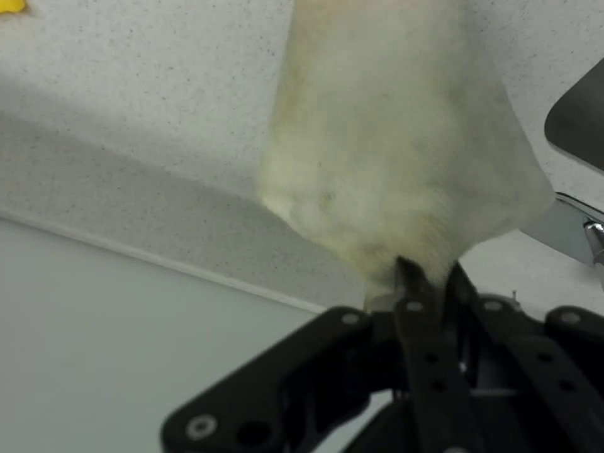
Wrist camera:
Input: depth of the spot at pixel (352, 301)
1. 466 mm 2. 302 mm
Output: 1
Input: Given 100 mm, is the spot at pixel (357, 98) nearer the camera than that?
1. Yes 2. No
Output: 2
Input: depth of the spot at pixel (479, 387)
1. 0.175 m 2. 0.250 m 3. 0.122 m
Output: 3
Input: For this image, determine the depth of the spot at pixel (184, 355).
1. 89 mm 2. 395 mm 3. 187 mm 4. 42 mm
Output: 2
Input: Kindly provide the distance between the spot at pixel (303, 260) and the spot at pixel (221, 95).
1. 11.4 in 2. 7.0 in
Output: 2
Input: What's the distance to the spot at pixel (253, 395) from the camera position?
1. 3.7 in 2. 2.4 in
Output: 1
